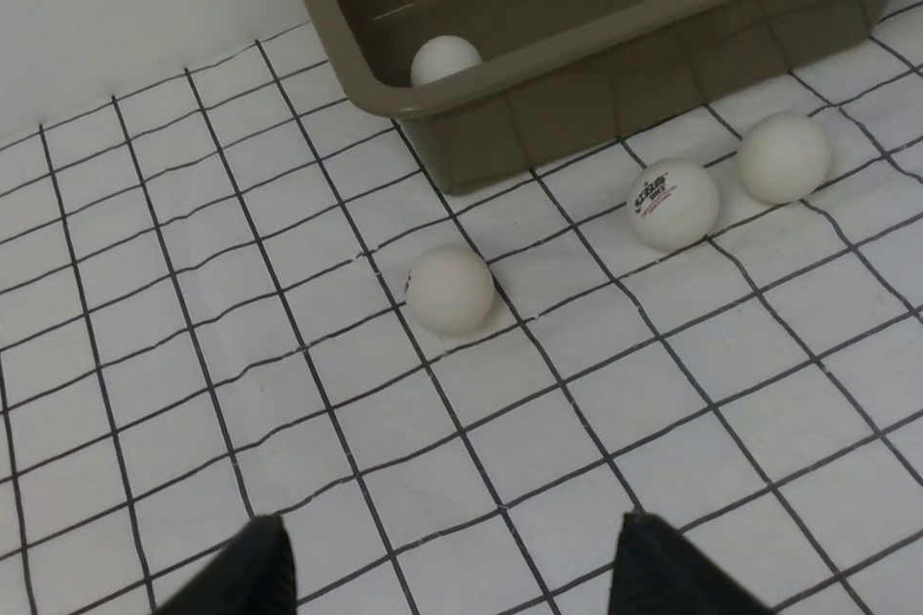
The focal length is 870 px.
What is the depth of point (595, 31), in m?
0.364
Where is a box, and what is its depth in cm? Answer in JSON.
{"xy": [583, 107], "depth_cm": 41.4}
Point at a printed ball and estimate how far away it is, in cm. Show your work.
Location: (673, 204)
Edge pixels: (633, 223), (715, 182)
Span in the image = sqrt((715 - 633)^2 + (223 - 182)^2) = 92 px
Actual span: about 3.9 cm
Depth = focal length * actual span / span in the image = 870 * 3.9 / 92 = 36.9 cm
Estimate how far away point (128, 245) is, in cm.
46.7
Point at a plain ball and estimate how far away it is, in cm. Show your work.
Location: (448, 289)
Edge pixels: (418, 258), (483, 323)
Span in the image = sqrt((483 - 418)^2 + (323 - 258)^2) = 92 px
Actual span: about 4.0 cm
Depth = focal length * actual span / span in the image = 870 * 4.0 / 92 = 37.8 cm
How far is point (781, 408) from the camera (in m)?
0.355
